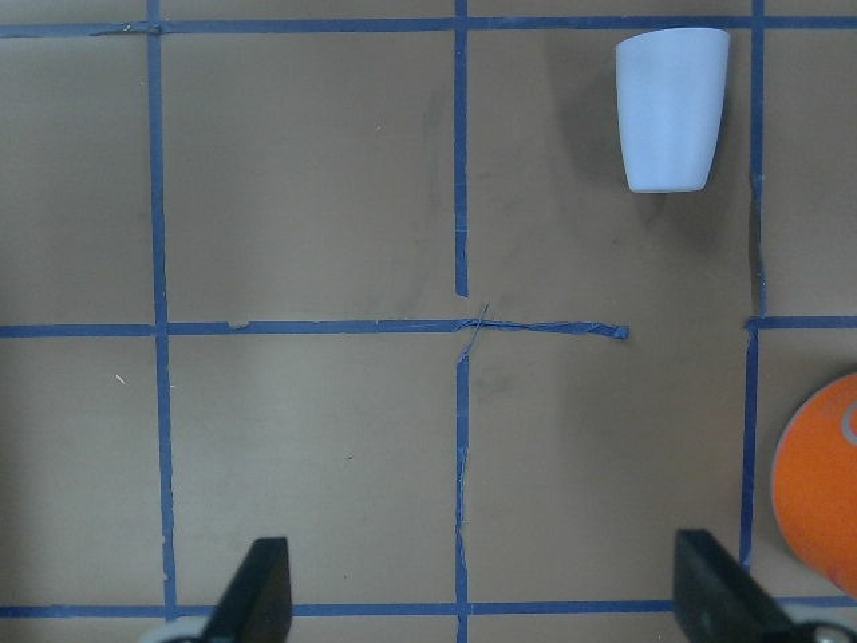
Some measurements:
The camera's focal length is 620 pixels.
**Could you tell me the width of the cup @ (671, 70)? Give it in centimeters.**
6.9 centimeters.

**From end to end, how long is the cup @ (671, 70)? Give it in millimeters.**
107 millimeters.

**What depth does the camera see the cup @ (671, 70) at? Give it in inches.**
16.7 inches.

